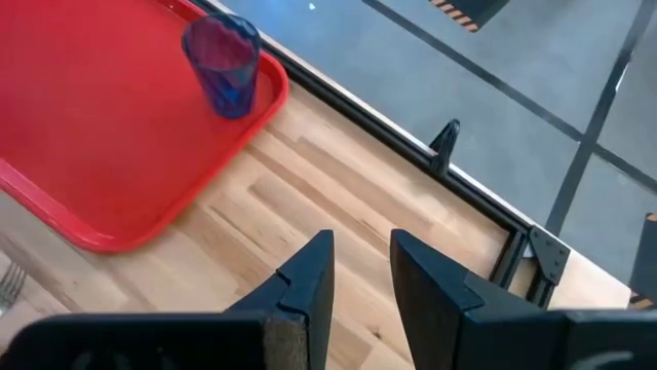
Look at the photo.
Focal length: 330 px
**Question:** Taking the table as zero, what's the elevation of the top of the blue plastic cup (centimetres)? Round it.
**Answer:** 11

